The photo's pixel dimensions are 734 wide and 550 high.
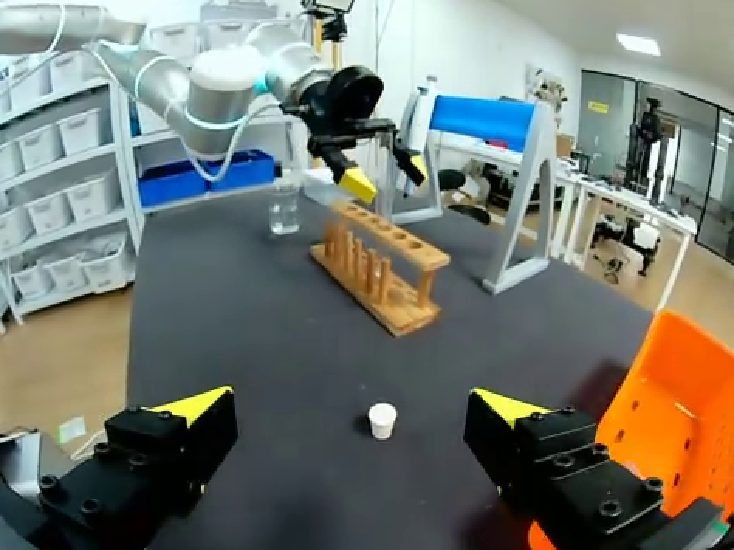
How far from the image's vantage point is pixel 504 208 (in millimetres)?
3393

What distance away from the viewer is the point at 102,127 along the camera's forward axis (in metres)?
1.323

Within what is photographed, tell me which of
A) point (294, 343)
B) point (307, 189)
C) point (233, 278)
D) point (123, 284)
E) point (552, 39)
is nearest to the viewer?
point (294, 343)

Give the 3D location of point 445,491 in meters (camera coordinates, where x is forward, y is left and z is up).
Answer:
(0.200, -0.060, -0.161)

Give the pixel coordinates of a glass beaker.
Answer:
(285,206)

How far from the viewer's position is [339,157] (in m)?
0.348

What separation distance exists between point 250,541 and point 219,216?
702 mm

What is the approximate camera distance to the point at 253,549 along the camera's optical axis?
0.501 feet

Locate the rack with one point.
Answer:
(381, 271)

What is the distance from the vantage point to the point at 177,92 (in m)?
0.401

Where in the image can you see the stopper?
[384,420]

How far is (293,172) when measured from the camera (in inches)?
82.80

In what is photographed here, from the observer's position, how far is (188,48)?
1.308 metres

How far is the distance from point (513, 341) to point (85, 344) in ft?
6.402

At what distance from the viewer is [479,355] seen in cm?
33.5

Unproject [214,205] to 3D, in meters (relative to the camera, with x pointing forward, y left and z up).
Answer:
(0.796, 0.407, 0.188)

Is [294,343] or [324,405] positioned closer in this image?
[324,405]

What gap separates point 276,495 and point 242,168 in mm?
1877

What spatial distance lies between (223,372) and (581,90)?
666.1cm

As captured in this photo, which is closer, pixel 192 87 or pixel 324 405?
pixel 324 405
